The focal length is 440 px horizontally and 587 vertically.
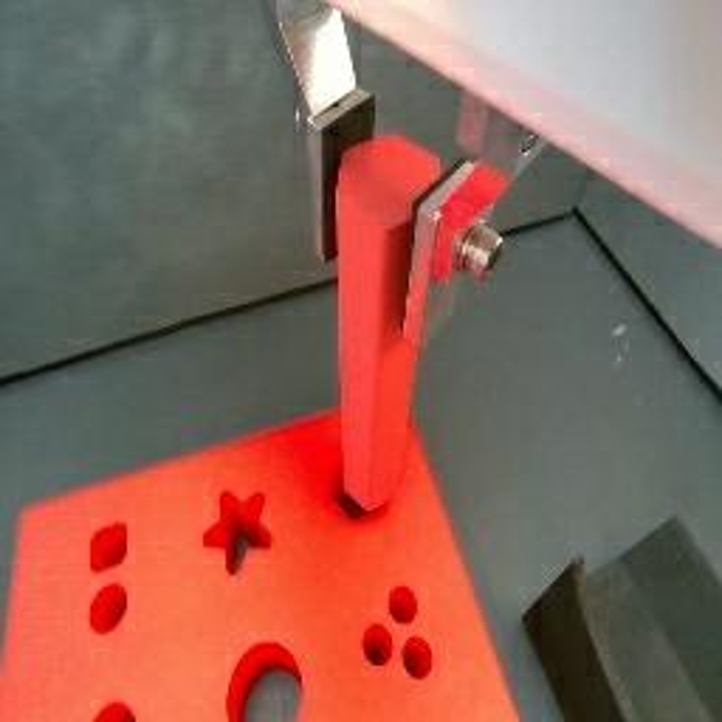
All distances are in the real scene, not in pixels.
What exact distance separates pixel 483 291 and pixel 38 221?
1.207 ft

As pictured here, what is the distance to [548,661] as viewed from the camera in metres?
0.254

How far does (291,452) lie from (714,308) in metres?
0.369

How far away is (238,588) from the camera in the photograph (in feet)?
0.752

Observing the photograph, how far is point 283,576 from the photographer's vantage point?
233 millimetres

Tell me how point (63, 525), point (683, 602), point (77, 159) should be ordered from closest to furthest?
point (63, 525)
point (683, 602)
point (77, 159)

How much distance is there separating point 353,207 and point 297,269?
0.275 meters

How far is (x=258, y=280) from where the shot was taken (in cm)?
38.3

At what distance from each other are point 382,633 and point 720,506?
0.269 meters

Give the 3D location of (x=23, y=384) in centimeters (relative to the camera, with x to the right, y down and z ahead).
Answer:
(-25.6, 1.2, 34.1)

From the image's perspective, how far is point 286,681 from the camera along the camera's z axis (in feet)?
0.810

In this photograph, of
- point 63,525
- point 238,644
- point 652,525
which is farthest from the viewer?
point 652,525

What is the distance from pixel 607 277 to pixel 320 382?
0.969 ft

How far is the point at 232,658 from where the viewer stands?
213 millimetres

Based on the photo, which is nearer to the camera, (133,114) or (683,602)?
(683,602)

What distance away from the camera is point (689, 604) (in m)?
0.261

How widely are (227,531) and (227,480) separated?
0.075 ft

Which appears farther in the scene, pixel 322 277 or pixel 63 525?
pixel 322 277

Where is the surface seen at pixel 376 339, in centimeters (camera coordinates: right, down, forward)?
(0.8, -0.6, 15.1)

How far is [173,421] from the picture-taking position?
1.088 feet

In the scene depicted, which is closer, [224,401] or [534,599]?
[534,599]

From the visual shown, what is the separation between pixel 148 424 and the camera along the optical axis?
0.329m

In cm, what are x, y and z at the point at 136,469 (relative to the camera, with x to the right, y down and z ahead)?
(-15.3, 5.6, 31.2)
